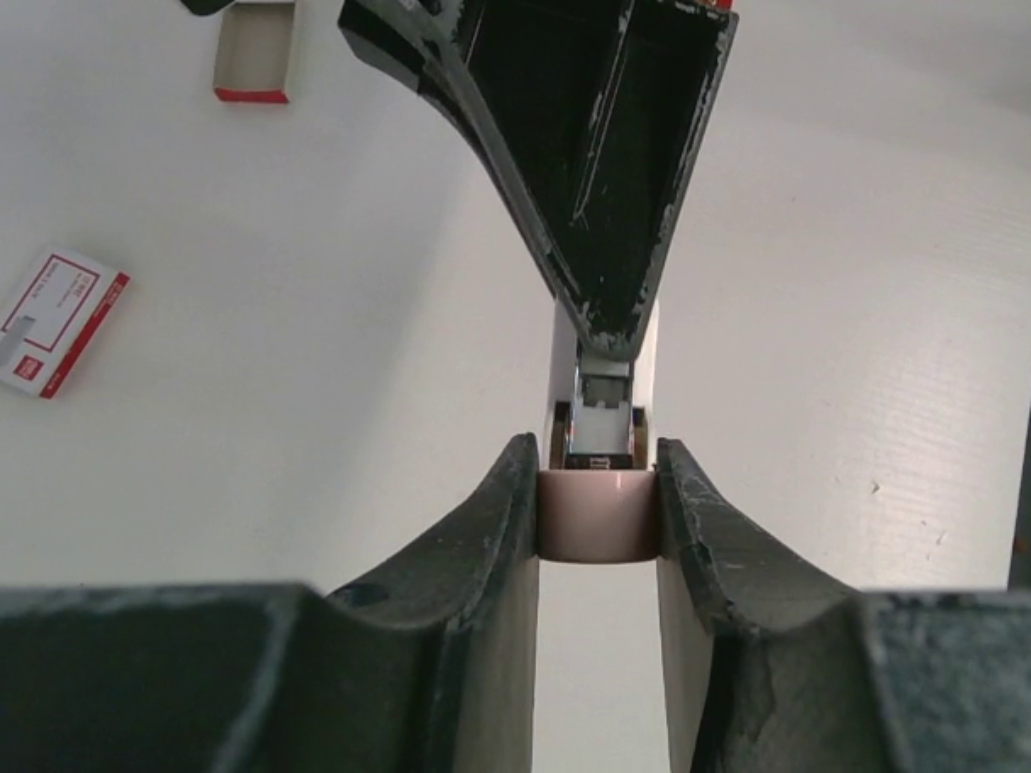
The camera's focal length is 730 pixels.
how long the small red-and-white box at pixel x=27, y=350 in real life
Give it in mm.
approx. 67 millimetres
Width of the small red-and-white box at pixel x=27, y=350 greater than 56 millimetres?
no
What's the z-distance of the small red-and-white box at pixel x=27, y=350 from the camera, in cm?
approx. 33.9 centimetres
